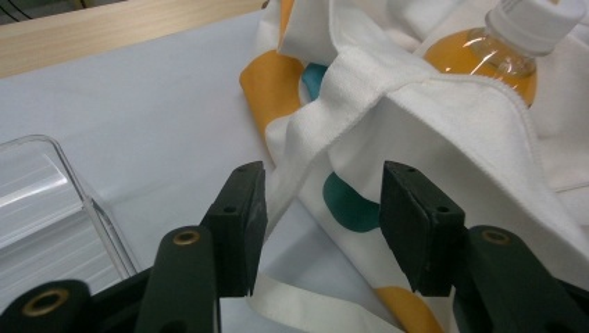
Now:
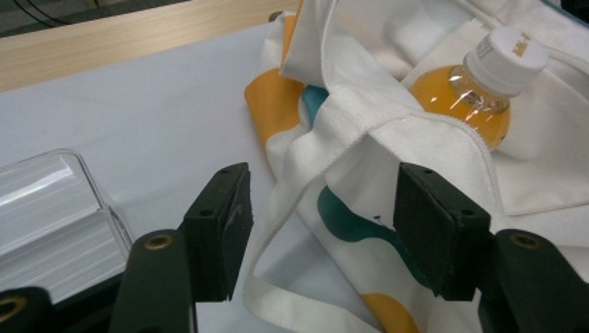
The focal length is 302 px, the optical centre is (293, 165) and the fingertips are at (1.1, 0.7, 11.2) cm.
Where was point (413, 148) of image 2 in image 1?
[440, 109]
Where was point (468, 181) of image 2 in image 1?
[508, 144]
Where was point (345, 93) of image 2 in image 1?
[356, 52]
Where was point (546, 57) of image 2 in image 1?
[585, 5]
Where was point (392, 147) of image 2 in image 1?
[415, 109]
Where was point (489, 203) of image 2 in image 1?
[531, 172]
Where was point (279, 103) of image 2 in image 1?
[278, 86]
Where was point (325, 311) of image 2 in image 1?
[337, 307]
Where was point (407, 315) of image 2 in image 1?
[426, 309]
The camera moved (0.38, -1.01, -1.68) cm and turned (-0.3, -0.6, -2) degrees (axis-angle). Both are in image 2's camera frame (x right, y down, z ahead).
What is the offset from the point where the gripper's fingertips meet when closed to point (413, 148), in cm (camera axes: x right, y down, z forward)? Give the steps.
In image 1: (440, 109)
Lens distortion: small
Corrected for the turn = (440, 109) rotated by (0.3, 0.6, 2) degrees = (446, 112)
Shift in y = 112 - 148 = -36 px
Pixels from centre = 112 - 165 = -53 px
Depth = (focal length · move down - pixels from centre · move ahead) / shift = (302 · (-1.01) - (-53) · (-1.68)) / (-36) = (-305.02 - 89.04) / (-36) = -394.06 / (-36) = 10.9 cm
Right of the camera = (x - centre x) · depth / focal length = (413 - 293) · 10.9 / 302 = 4.3 cm
Down from the camera = (y - centre y) · depth / focal length = (148 - 165) · 10.9 / 302 = -0.6 cm
From the fingertips = (right, down, depth) - fingertips = (4.3, -0.6, 10.9) - (1.1, 0.7, 11.2) = (3.2, -1.3, -0.3) cm
Between the fingers? maybe
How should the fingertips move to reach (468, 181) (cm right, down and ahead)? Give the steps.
In image 1: (508, 144)
Lens distortion: small
Corrected for the turn = (508, 144) rotated by (0.3, 0.6, 2) degrees = (514, 150)
Shift in x = 514 - 468 = 46 px
Pixels from centre = 514 - 293 = 221 px
Depth = (focal length · move right - pixels from centre · move ahead) / shift = (302 · 0.38 - 221 · (-1.68)) / 46 = (114.76 - (-371.28)) / 46 = 486.04 / 46 = 10.6 cm
Right of the camera = (x - centre x) · depth / focal length = (468 - 293) · 10.6 / 302 = 6.1 cm
Down from the camera = (y - centre y) · depth / focal length = (181 - 165) · 10.6 / 302 = 0.6 cm
From the fingertips = (right, down, depth) - fingertips = (6.1, 0.6, 10.6) - (1.1, 0.7, 11.2) = (5.0, -0.1, -0.6) cm
Between the fingers? no
